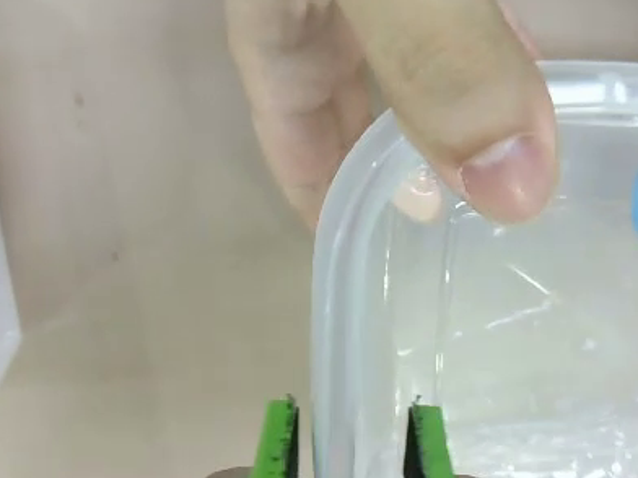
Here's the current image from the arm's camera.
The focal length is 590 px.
**How far does the spot at (116, 324) lie from the point of view of this shot? Measure in metres. Return JSON.**
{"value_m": 0.336}

**How far does the spot at (80, 309) lie from the point of view of this shot? Measure in metres. Return JSON.**
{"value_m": 0.333}

**How far does the spot at (194, 330) lie from the point of view of this shot? Measure in metres. Return JSON.**
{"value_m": 0.340}

**How far does the spot at (147, 108) lie from the point of view of this shot? Measure in metres. Return JSON.**
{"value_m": 0.307}

**How far does the spot at (44, 404) lie from the point of view of this shot? Measure in metres. Return JSON.**
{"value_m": 0.348}

**How far does the spot at (62, 176) lie from the point of view of this shot? Measure in metres. Return JSON.**
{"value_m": 0.314}

**Work out how far the spot at (536, 52) is from the camera's viewpoint. Measure in metres. Return JSON.**
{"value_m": 0.308}

**what is distance between the spot at (44, 404) and the spot at (536, 52)
Measure in metres. Return JSON.**
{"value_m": 0.371}

